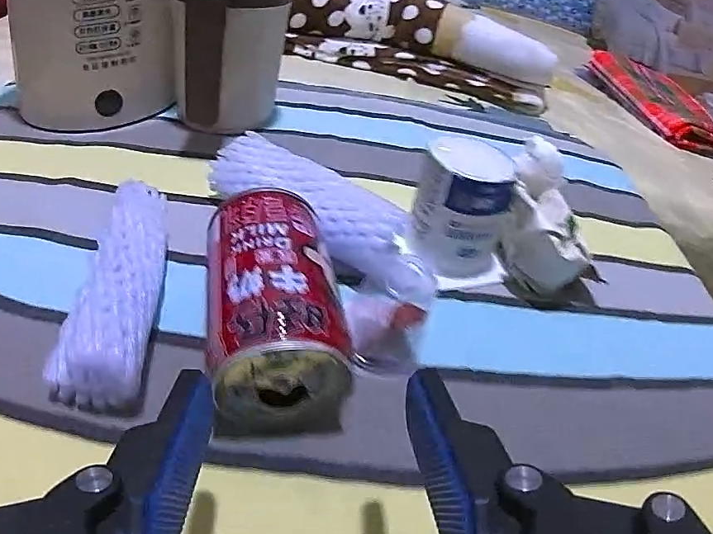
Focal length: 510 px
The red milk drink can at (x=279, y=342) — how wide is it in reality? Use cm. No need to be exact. 4 cm
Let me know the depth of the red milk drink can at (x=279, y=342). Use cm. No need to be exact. 15 cm
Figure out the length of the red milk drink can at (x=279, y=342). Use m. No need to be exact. 0.09 m
